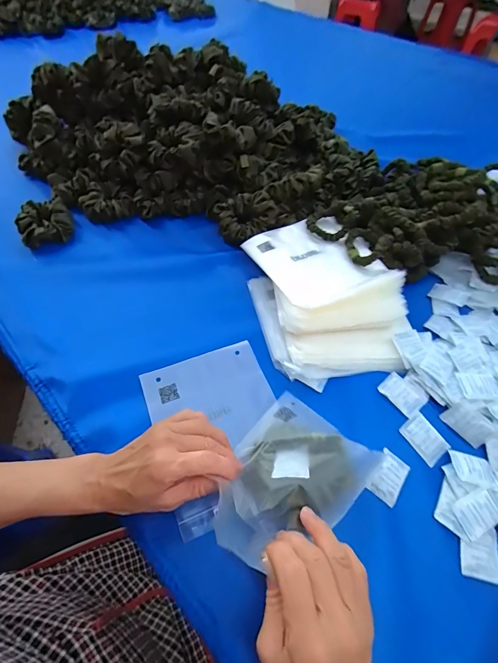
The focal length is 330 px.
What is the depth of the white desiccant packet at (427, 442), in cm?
35.3
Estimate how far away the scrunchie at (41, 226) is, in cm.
52.7
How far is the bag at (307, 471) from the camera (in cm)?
30.9
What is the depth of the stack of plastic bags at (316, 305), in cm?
44.4
